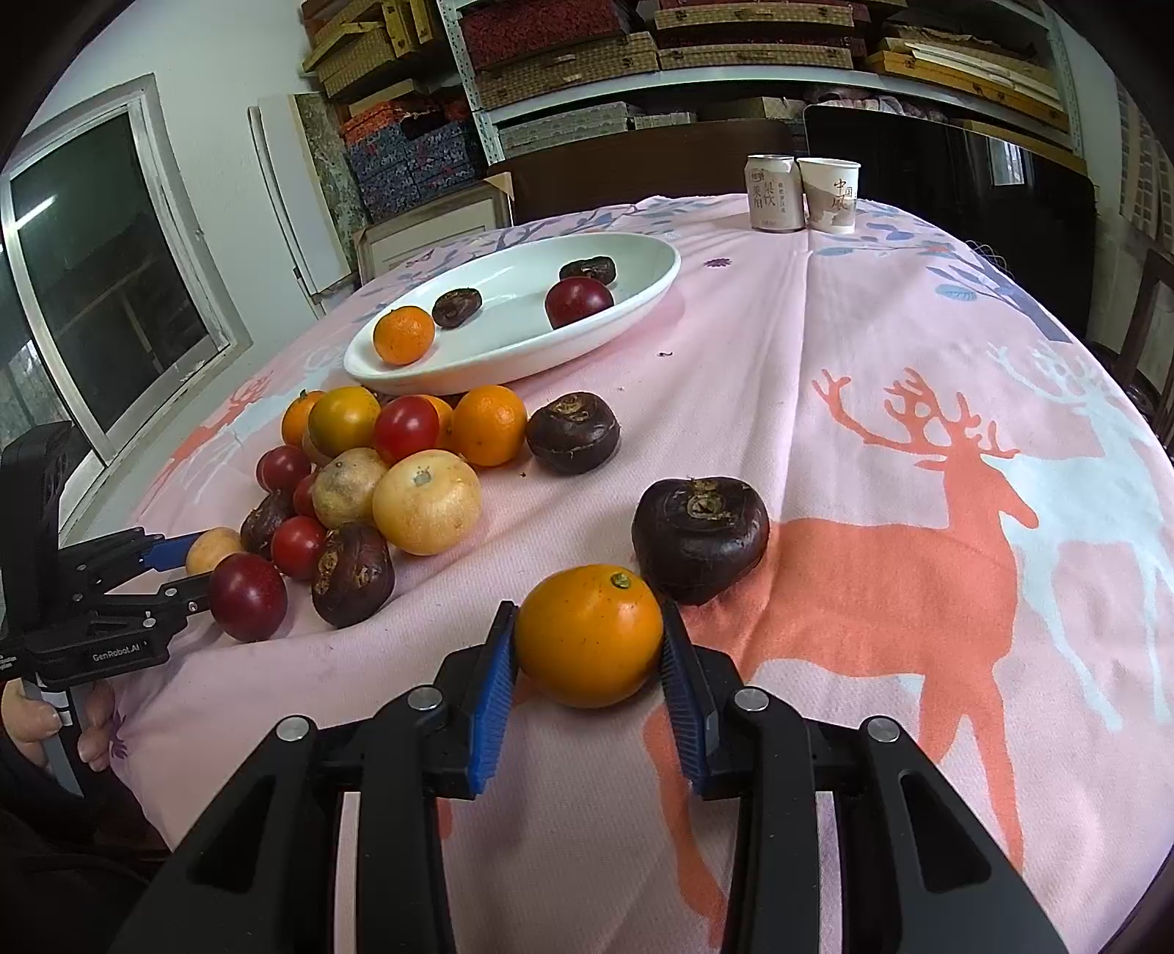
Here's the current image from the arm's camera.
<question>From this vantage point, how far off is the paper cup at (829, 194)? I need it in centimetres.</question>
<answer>That's 34.8 cm.</answer>
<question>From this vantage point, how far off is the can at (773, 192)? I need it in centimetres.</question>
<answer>That's 37.5 cm.</answer>
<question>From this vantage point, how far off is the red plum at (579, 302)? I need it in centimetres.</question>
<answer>That's 23.5 cm.</answer>
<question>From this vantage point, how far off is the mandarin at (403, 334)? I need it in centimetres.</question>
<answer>That's 28.8 cm.</answer>
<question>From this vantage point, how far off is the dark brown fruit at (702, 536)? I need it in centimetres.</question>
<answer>That's 12.7 cm.</answer>
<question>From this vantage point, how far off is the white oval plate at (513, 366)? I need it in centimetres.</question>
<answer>That's 22.3 cm.</answer>
